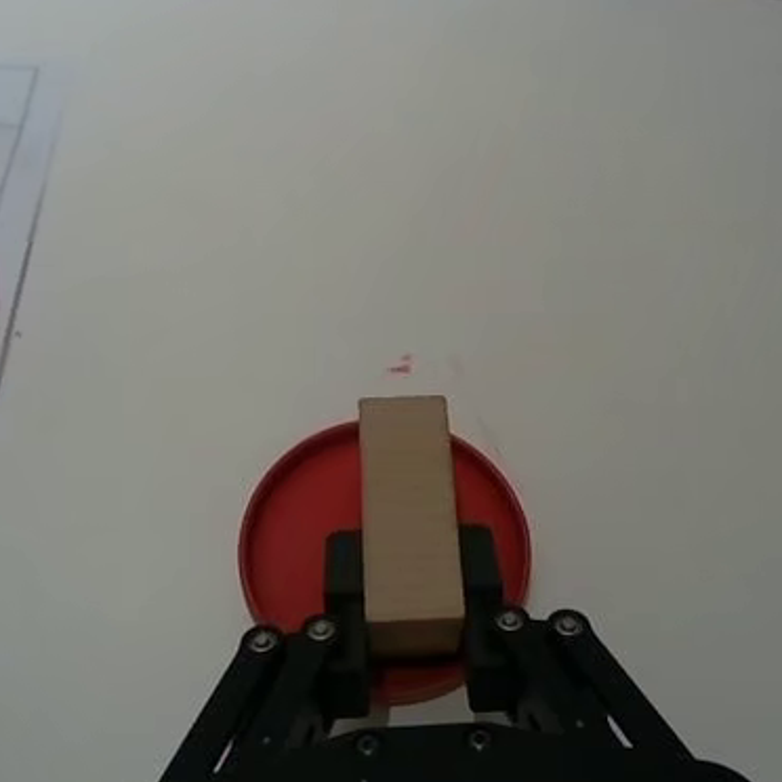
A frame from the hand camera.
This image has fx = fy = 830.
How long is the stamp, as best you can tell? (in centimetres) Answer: roughly 5.2 centimeters
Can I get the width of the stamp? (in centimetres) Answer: roughly 1.9 centimeters
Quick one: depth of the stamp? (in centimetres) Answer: roughly 16.3 centimeters
